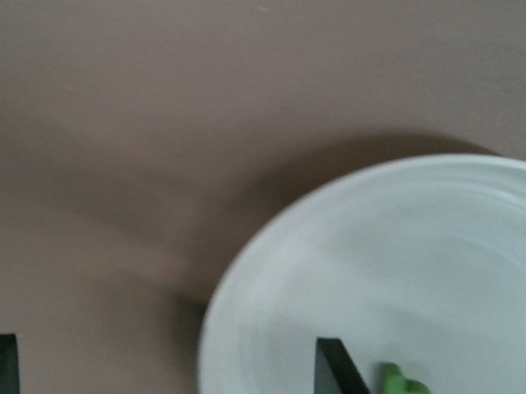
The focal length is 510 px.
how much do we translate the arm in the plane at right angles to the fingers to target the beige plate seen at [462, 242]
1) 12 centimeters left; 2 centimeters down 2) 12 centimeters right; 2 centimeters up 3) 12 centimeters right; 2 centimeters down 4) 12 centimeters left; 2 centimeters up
2) 12 centimeters right; 2 centimeters up
